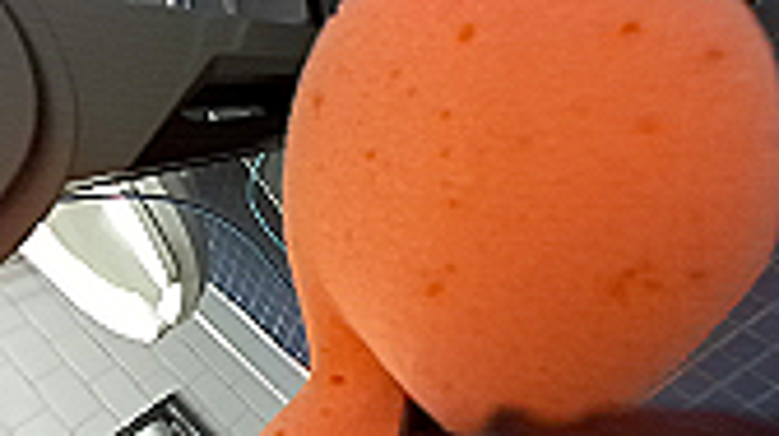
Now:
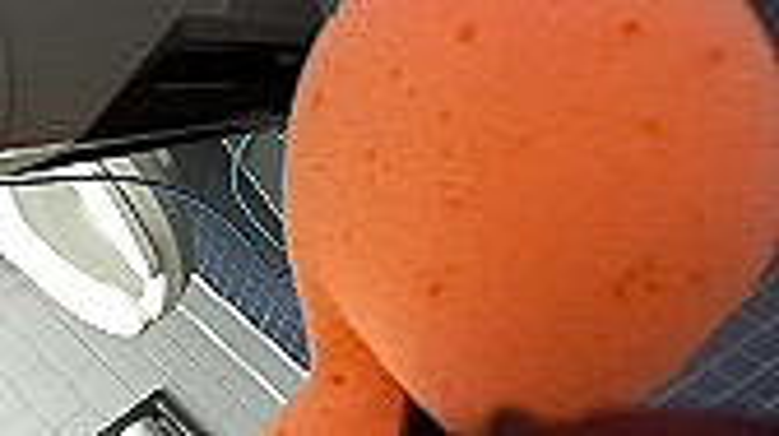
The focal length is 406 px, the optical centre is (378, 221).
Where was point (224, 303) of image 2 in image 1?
[234, 308]
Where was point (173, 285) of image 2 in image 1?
[189, 293]
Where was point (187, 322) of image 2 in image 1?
[200, 327]
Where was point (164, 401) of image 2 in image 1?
[177, 405]
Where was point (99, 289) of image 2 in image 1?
[118, 295]
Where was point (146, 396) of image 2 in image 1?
[159, 400]
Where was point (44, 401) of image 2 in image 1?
[61, 402]
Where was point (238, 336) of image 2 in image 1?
[247, 340]
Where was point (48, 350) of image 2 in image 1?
[66, 352]
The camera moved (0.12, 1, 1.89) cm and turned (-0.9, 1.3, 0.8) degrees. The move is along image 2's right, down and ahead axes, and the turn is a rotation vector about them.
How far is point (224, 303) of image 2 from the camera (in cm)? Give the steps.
Same point in image 1: (234, 308)
Lens distortion: small
With the camera's turn undone = (234, 308) rotated by (0.9, -1.3, -0.8) degrees = (225, 304)
Disparity in x = 225 - 224 = 1 px, too small to triangulate
Estimated depth ≈ 111.3 cm
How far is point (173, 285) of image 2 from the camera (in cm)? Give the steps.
Same point in image 1: (189, 293)
Lens distortion: small
With the camera's turn undone = (189, 293) rotated by (0.9, -1.3, -0.8) degrees = (179, 290)
Disparity in x = 179 - 173 = 6 px, too small to triangulate
Estimated depth ≈ 64.5 cm
